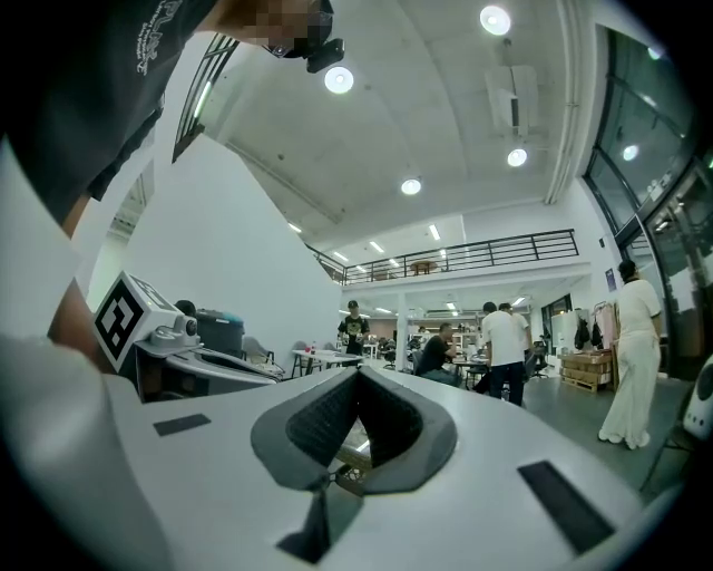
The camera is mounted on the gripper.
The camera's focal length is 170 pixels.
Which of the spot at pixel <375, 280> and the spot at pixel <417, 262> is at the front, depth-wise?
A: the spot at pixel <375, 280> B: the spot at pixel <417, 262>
B
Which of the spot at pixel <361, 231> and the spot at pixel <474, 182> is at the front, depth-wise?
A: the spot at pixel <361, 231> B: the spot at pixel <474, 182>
B
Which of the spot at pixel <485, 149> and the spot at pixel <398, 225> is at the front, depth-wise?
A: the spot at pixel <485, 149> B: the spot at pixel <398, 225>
A
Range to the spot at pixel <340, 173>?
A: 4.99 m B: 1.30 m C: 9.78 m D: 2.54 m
A
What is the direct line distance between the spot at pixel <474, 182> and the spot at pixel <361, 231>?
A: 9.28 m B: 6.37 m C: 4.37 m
C
